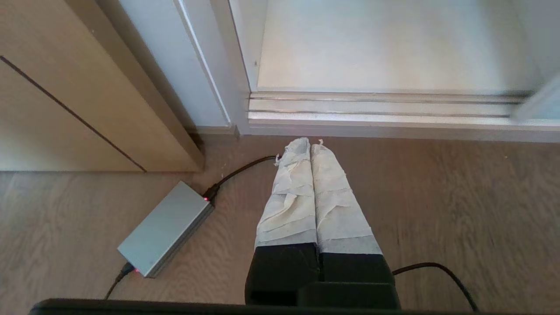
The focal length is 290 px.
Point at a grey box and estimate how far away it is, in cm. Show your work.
Position in the image: (148, 248)
Edges: (133, 265), (197, 193)
Apparent span = √((197 - 133)² + (265 - 193)²) = 96 px
Actual span ≈ 21.2 cm
Depth = focal length · actual span / apparent span = 290 · 21.2 / 96 = 64.0 cm
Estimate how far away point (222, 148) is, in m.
0.807
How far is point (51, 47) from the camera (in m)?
0.364
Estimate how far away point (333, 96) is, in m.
0.785
